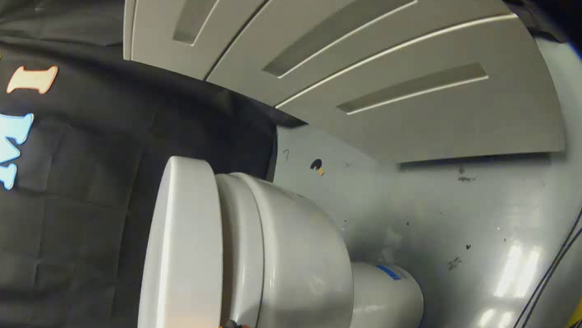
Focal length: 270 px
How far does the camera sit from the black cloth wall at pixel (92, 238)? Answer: about 771 mm
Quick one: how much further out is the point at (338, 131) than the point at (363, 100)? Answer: about 121 mm
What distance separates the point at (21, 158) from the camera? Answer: about 699 mm
